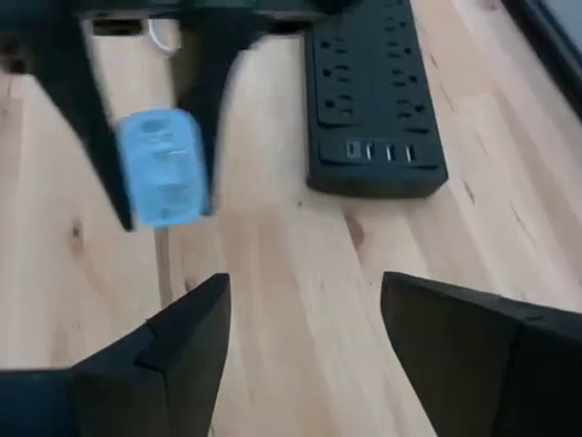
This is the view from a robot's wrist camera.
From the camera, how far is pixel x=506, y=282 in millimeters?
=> approx. 274 millimetres
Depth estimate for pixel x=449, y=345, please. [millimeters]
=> approx. 81 millimetres
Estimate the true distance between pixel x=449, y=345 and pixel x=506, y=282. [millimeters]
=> approx. 225 millimetres
